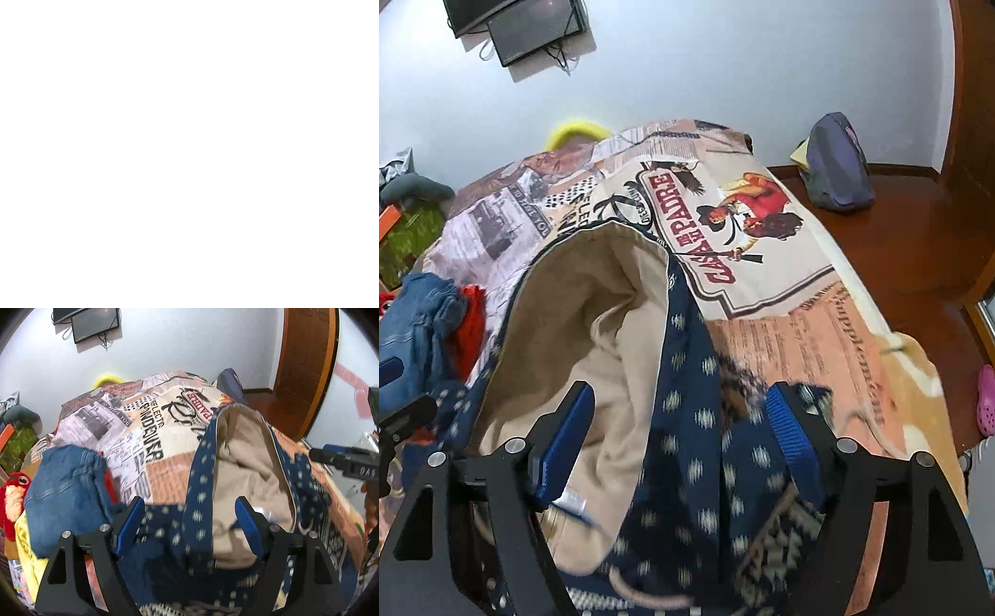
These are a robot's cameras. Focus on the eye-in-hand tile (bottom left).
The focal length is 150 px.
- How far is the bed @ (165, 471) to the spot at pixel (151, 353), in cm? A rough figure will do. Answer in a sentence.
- That's roughly 124 cm.
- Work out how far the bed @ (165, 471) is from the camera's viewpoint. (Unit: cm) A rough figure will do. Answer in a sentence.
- That's 28 cm.
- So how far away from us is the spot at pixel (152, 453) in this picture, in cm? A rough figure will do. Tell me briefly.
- Approximately 32 cm.
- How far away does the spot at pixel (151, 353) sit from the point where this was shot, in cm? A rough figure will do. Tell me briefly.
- Roughly 99 cm.
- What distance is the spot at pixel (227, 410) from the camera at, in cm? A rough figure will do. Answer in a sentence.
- It's about 25 cm away.
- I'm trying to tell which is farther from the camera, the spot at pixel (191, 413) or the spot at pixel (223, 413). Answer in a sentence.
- The spot at pixel (191, 413) is further away.
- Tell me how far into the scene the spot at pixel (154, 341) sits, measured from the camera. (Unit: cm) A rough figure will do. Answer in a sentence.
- It's about 92 cm away.
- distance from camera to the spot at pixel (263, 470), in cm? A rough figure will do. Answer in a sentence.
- That's 25 cm.
